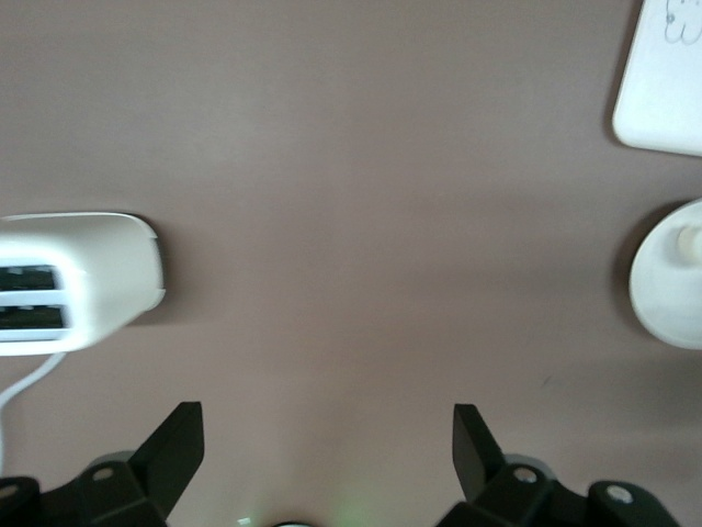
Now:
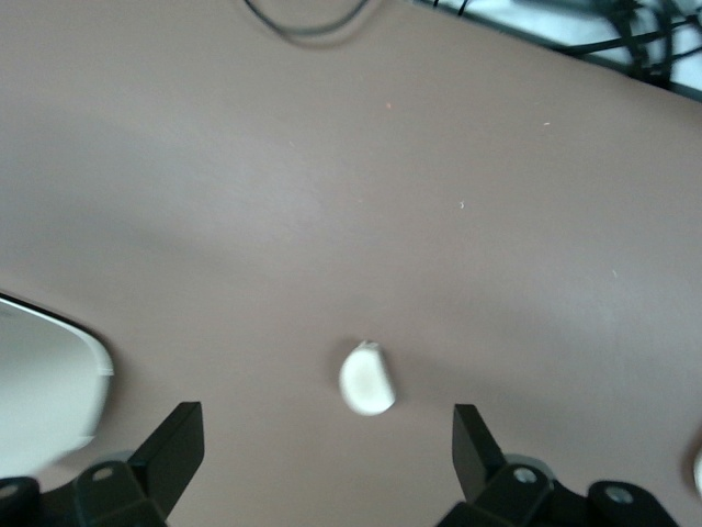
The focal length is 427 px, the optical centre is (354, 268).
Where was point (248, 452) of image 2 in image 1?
[285, 248]
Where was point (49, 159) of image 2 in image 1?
[33, 90]
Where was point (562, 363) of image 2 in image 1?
[483, 81]
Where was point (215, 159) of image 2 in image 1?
[160, 32]
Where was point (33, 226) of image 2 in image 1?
[50, 150]
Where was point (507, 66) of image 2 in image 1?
out of view
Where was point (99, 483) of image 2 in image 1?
on the gripper
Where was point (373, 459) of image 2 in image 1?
[375, 213]
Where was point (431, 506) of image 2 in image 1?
[429, 229]
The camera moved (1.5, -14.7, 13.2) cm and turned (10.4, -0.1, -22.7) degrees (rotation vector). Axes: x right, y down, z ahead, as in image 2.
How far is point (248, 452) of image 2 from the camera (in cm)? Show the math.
Match in image 1: (285, 248)
Lens distortion: small
With the camera's turn undone = (285, 248) rotated by (-10.4, 0.1, 22.7) degrees = (283, 299)
Shift in y = 299 - 452 = -153 px
Pixels from centre = 299 - 268 = 31 px
Depth = (focal length · move down - pixels from centre · move ahead) / shift = (427 · (-14.7) - 31 · 13.2) / (-153) = (-6276.9 - 409.2) / (-153) = -6686.1 / (-153) = 43.7 cm
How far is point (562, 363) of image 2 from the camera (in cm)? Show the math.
Match in image 1: (483, 81)
Lens distortion: small
With the camera's turn undone = (483, 81) rotated by (-10.4, 0.1, 22.7) degrees = (522, 225)
Shift in y = 225 - 363 = -138 px
Pixels from centre = 225 - 268 = -43 px
Depth = (focal length · move down - pixels from centre · move ahead) / shift = (427 · (-14.7) - (-43) · 13.2) / (-138) = (-6276.9 - (-567.6)) / (-138) = -5709.3 / (-138) = 41.4 cm
